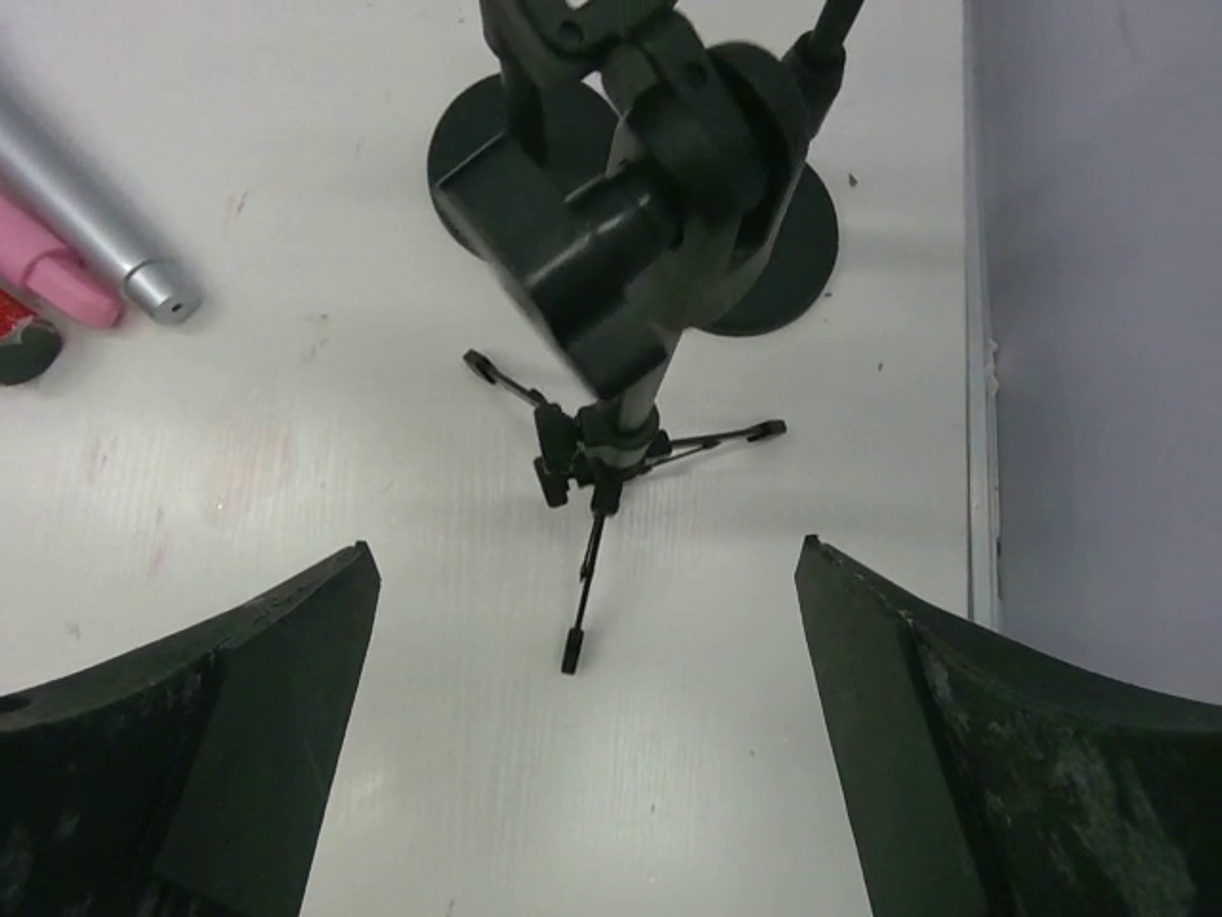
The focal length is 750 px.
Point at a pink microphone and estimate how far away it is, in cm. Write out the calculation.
Pixel: (41, 266)
Opposite edges: (29, 293), (68, 245)
Size in pixels = √((68 − 29)² + (293 − 245)²) = 62 px
True size ≈ 2.9 cm
Distance from the camera = focal length × true size / size in pixels = 750 × 2.9 / 62 = 35.1 cm
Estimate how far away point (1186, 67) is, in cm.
31.5
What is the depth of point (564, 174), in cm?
38.6
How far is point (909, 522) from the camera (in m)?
0.393
